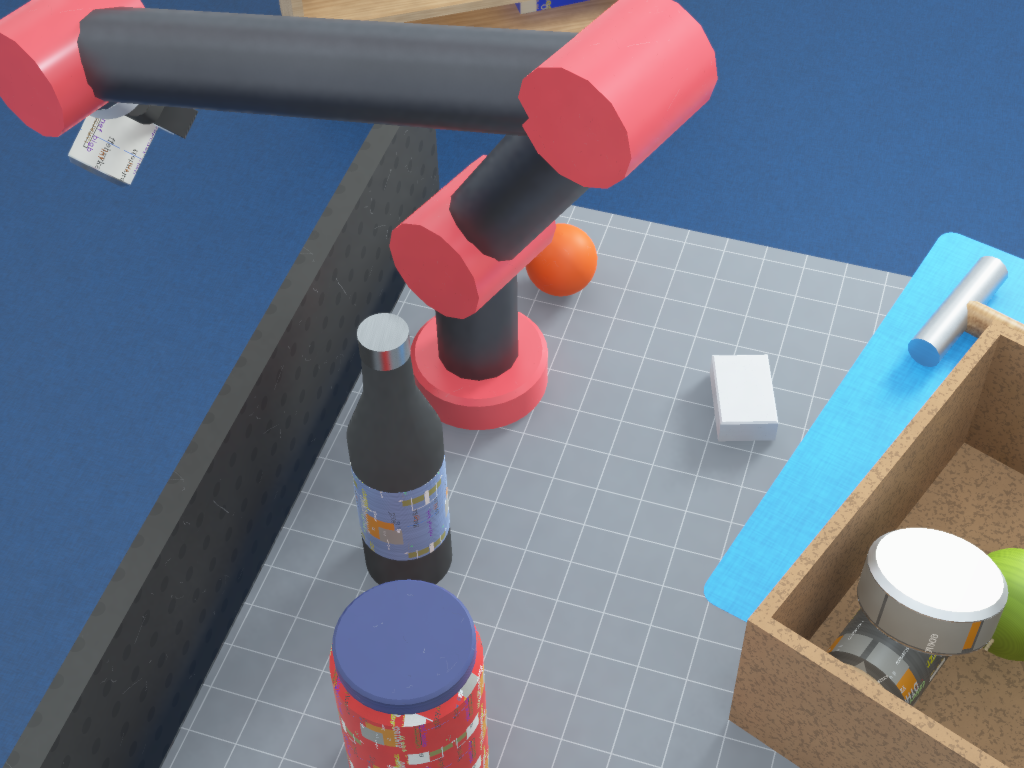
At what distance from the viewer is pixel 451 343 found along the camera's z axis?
111.4 centimetres

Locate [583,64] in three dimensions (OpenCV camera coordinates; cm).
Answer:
(3.8, -17.1, 83.5)

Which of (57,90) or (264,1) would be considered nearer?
(57,90)

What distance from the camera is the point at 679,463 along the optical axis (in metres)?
1.128

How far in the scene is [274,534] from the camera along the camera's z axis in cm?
115.1

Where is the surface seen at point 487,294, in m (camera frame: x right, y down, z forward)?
(-0.016, -0.060, 1.039)

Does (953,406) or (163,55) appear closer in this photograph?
(163,55)

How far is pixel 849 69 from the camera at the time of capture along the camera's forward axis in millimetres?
2767

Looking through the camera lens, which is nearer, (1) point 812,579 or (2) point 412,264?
(1) point 812,579

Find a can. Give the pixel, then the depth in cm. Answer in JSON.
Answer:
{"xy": [932, 591], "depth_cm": 92.2}

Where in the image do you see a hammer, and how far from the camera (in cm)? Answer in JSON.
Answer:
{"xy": [962, 313], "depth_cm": 118.5}

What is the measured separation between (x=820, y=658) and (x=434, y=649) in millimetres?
220

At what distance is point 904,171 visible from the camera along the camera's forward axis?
8.507 ft

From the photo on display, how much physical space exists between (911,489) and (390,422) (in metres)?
0.367

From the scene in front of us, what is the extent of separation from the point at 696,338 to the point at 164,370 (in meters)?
1.308

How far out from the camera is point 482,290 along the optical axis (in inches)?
40.51

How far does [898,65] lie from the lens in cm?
277.2

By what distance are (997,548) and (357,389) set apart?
0.474m

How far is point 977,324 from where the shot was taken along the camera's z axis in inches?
46.61
